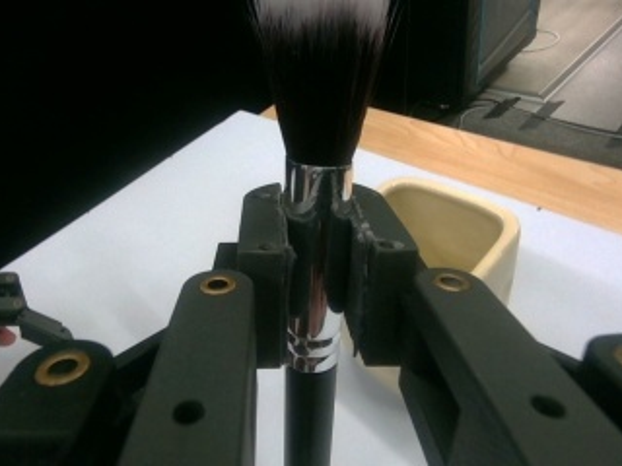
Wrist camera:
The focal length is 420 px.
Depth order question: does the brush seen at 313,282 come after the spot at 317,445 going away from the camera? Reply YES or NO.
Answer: NO
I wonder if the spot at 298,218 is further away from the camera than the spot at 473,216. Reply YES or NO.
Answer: NO
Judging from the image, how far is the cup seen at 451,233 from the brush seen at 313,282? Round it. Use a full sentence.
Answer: The real-world distance between the cup seen at 451,233 and the brush seen at 313,282 is approximately 18 cm.
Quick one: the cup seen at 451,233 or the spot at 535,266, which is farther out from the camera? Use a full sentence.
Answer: As for the spot at 535,266 and the cup seen at 451,233, the farther away is the spot at 535,266.
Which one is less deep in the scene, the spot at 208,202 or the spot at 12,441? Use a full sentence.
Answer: When the spot at 208,202 and the spot at 12,441 are compared by distance to the camera, the closer is the spot at 12,441.
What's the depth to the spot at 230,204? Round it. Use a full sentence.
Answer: The spot at 230,204 has a depth from the camera of 44 cm.
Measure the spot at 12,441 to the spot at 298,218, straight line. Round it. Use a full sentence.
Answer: The spot at 12,441 and the spot at 298,218 are 6 cm apart.
